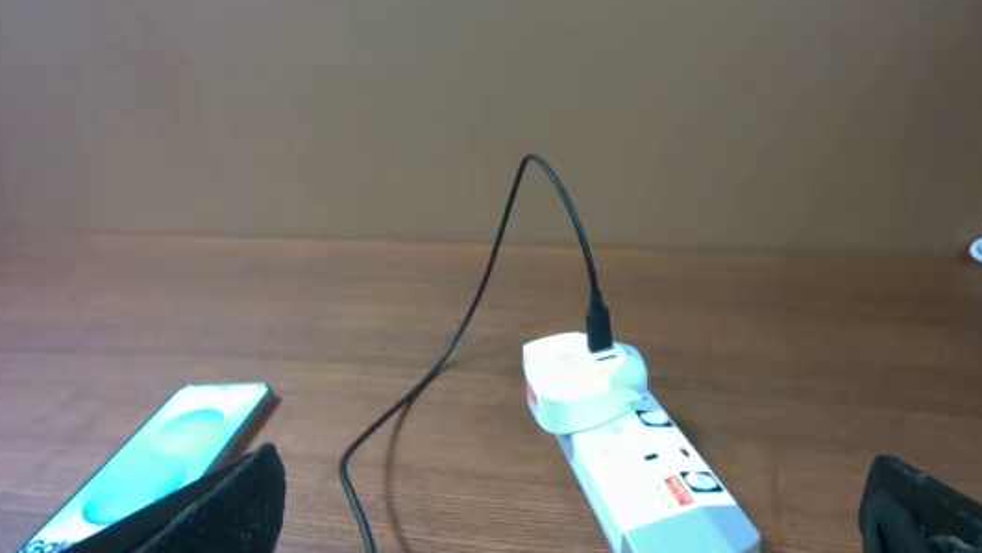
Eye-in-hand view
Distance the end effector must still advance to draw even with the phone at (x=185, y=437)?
approximately 22.0 cm
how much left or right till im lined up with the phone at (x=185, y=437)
left by 24.4 cm
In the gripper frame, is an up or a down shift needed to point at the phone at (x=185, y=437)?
down
